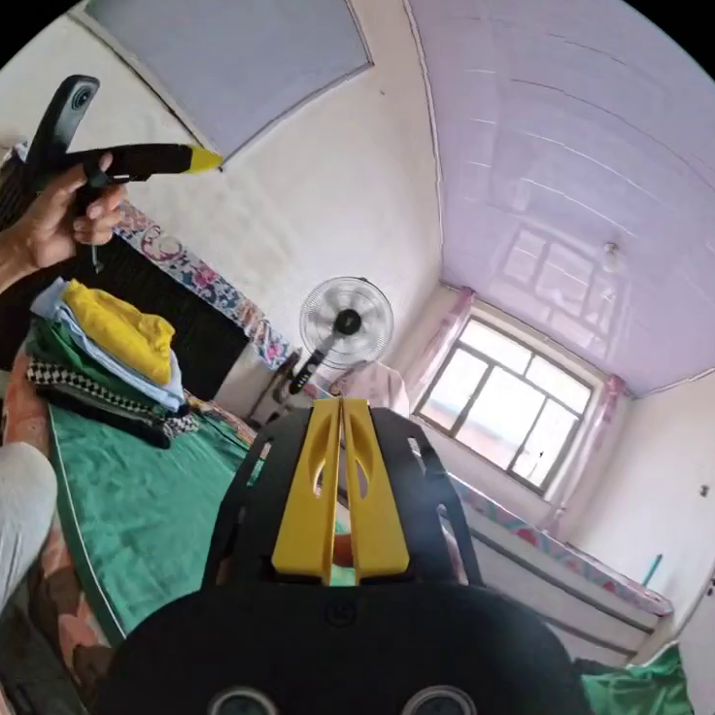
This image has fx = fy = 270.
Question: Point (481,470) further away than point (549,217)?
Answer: yes

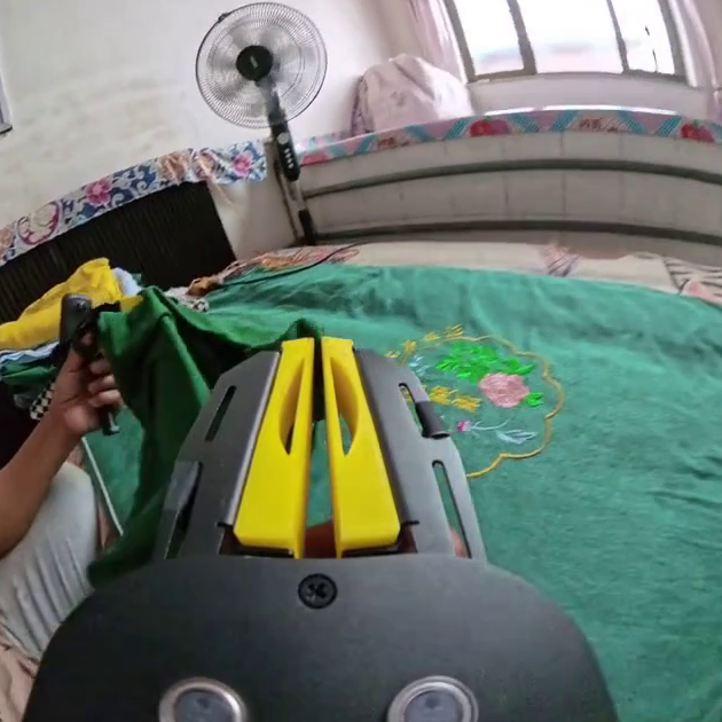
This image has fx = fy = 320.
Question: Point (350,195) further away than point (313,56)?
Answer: yes

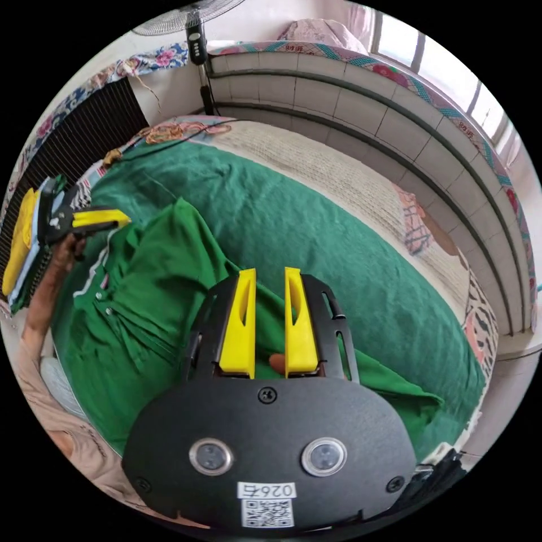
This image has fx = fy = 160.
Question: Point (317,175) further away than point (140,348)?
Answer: yes

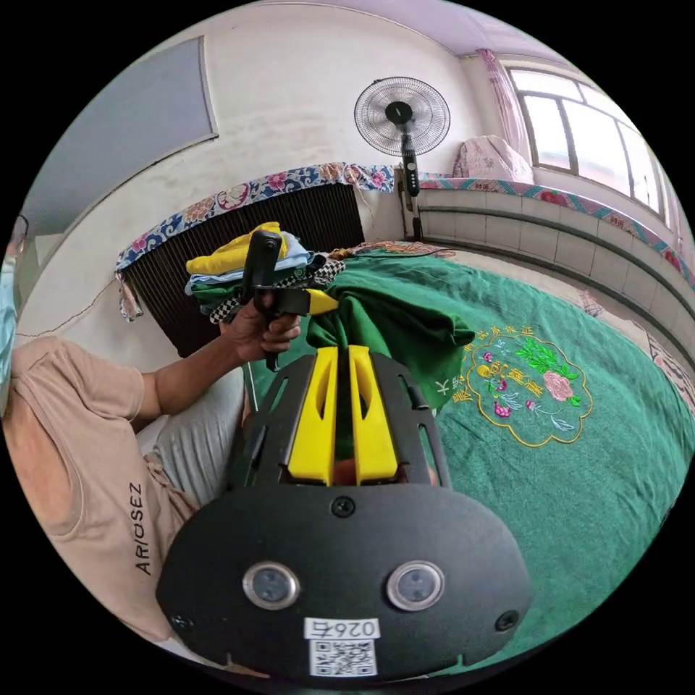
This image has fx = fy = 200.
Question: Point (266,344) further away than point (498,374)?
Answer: no

